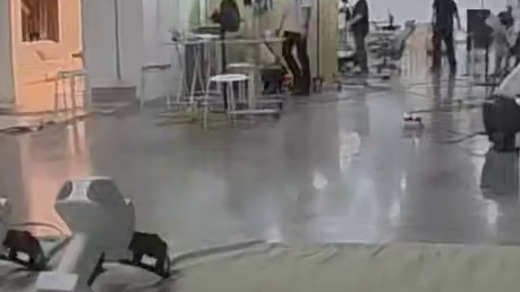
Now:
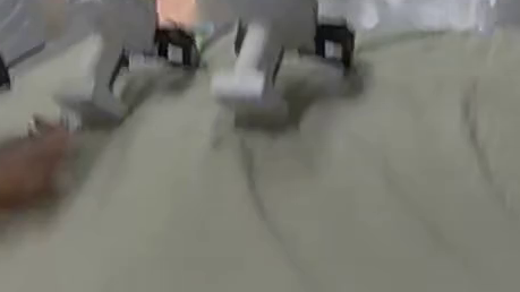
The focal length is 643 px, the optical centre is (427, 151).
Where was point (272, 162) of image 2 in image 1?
out of view
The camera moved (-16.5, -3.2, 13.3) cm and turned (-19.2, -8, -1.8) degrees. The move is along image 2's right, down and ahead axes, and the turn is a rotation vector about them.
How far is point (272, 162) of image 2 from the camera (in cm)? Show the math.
In image 1: out of view, so can't triangulate
Estimated depth ≈ 62.1 cm
